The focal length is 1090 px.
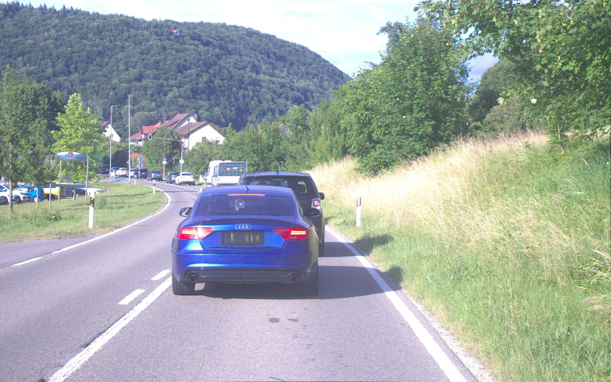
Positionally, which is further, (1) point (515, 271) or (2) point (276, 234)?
(1) point (515, 271)

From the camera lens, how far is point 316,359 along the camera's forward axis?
9.07 meters

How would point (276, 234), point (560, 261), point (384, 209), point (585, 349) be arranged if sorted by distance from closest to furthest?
point (585, 349) < point (276, 234) < point (560, 261) < point (384, 209)

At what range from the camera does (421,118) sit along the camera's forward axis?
169 feet

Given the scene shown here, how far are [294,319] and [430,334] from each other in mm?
1622

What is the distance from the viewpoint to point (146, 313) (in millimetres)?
11919

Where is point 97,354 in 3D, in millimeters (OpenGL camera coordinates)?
(-1740, -1408, -9218)

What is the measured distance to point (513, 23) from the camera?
20.4 metres

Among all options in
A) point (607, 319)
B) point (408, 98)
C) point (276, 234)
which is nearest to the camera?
point (607, 319)

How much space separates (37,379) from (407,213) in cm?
2134

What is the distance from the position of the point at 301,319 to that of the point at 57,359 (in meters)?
3.25

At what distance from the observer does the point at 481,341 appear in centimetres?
964

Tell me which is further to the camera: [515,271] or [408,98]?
[408,98]

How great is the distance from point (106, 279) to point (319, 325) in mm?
5449

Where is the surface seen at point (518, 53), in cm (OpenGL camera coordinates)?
(437, 270, -2221)

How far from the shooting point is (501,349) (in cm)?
884

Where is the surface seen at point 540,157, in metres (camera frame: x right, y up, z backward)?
(7.08, 0.88, -32.60)

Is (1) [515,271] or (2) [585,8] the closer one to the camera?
(1) [515,271]

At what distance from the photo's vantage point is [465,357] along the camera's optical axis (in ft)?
30.6

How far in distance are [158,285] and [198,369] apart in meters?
6.45

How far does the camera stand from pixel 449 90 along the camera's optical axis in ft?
169

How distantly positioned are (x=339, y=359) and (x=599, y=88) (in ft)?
47.7

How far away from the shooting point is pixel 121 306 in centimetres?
1255
